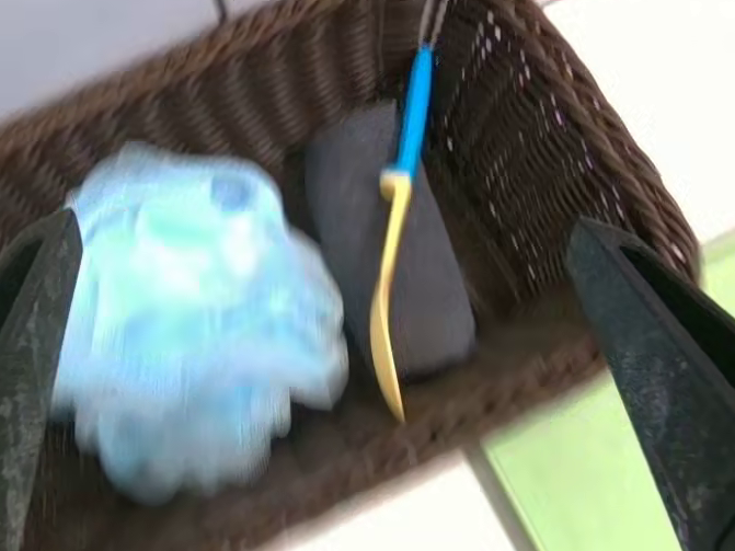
Depth check: which is nearer the camera, the spot at (172, 390) or the spot at (297, 444)? Answer: spot at (172, 390)
please estimate depth for the spot at (372, 182)
In cm, please. Number only. Answer: 32.7
In terms of distance from the camera, does the spot at (550, 465) exceed the spot at (254, 346)? Answer: Yes
